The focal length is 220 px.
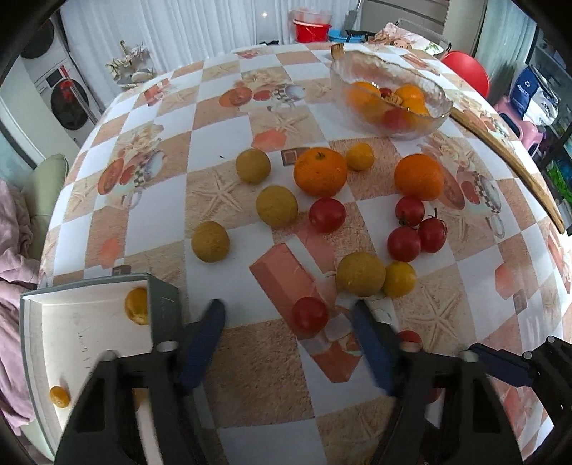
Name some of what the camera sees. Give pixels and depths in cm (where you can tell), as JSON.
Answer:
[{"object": "pink cloth", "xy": [14, 272]}, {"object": "red tomato", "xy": [309, 317], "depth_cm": 11.1}, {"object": "grey tray", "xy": [163, 308], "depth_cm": 10.5}, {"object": "glass bowl", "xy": [390, 95]}]

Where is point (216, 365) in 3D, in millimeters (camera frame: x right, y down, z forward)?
(-44, 74, 115)

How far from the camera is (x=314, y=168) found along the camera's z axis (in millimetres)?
133

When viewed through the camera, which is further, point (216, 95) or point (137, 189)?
point (216, 95)

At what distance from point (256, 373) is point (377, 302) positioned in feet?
0.279

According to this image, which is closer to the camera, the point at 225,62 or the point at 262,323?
the point at 262,323

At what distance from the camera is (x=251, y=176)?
5.86 inches

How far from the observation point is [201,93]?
234mm

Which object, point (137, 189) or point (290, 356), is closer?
point (290, 356)

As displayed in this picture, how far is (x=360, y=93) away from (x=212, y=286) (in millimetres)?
183

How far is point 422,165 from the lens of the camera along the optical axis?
0.411 ft

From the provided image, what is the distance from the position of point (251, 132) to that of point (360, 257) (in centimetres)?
15.4

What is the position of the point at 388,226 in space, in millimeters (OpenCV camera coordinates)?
(71, -13, 145)

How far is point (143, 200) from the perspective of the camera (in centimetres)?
16.7

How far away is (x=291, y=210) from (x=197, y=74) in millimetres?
328

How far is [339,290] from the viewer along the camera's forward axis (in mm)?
130

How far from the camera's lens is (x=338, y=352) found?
11.6cm

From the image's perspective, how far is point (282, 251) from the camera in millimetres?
142
